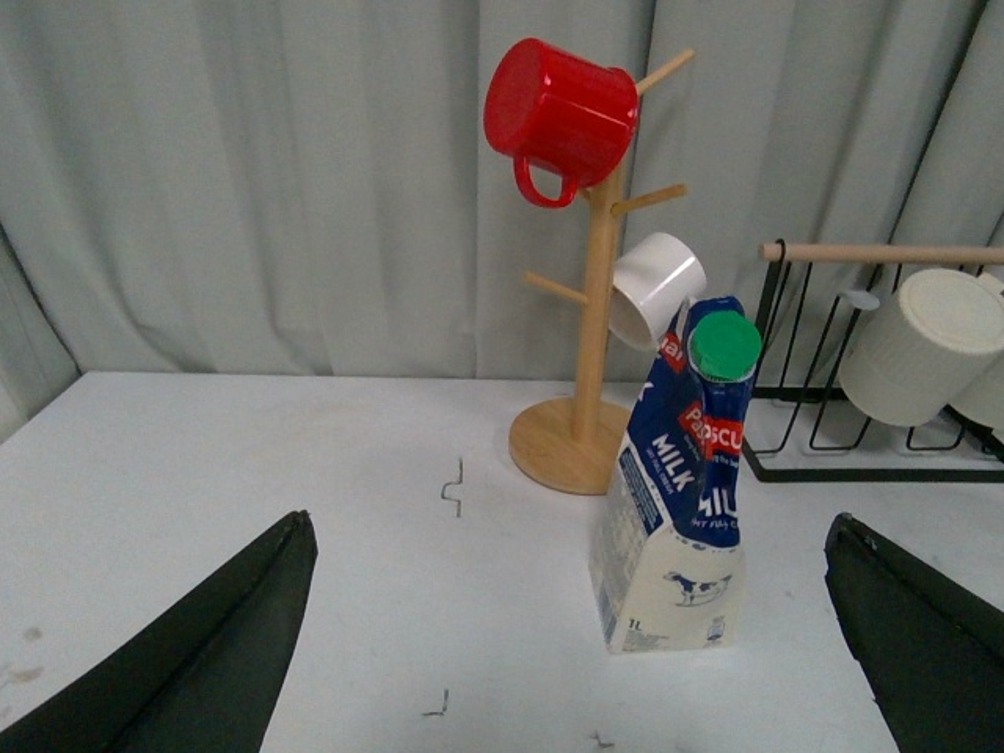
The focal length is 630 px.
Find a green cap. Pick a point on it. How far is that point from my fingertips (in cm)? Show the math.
Where the fingertips would meet: at (557, 518), depth ≈ 10.2 cm
Green cap: at (727, 344), depth ≈ 28.1 cm
Forward = object depth − fingertip depth = 28.1 − 10.2 = 17.9 cm
Right of the fingertips ≈ 9.2 cm
Down from the fingertips ≈ -4.0 cm
Total distance = √(forward² + right² + down²) = √(17.9² + 9.2² + (-4.0)²) = 20.5 cm
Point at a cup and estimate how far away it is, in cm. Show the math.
Position in the image: (559, 110)
Edge pixels: (529, 200), (580, 58)
Size in pixels = √((580 − 529)² + (200 − 58)²) = 151 px
Real size ≈ 8.5 cm
Depth = focal length × real size ÷ size in pixels = 630 × 8.5 ÷ 151 = 35.5 cm
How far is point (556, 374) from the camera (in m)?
0.642
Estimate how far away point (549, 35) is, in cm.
44.9
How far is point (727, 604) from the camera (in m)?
0.349
